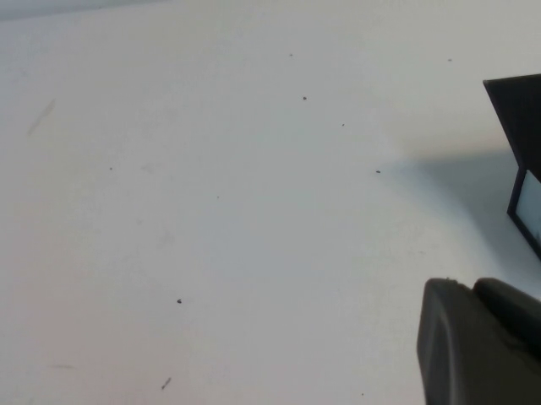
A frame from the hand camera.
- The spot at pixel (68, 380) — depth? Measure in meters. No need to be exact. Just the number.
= 0.24
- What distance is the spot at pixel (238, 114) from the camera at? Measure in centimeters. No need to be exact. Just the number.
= 39
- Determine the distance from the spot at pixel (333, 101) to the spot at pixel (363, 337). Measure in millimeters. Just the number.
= 203
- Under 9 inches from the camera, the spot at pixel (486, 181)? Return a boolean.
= false
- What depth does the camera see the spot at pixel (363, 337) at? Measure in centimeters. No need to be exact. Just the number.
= 24
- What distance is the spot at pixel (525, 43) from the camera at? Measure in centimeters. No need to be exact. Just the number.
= 41
